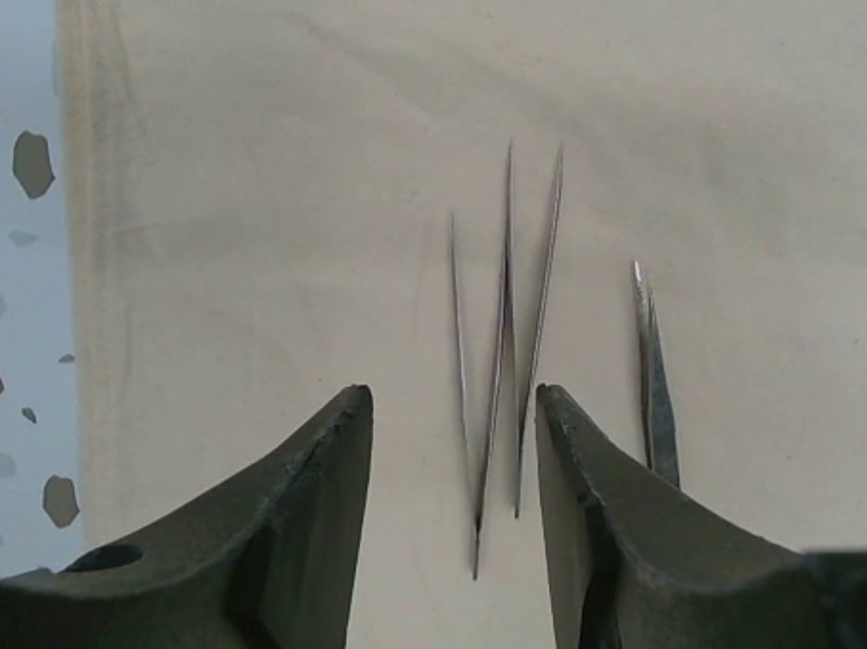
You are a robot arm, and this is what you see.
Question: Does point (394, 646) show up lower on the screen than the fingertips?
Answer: yes

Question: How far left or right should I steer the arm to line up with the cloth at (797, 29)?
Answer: 4 inches to the right

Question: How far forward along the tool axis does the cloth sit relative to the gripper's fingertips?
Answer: ~5 inches

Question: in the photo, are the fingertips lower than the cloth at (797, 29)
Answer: yes

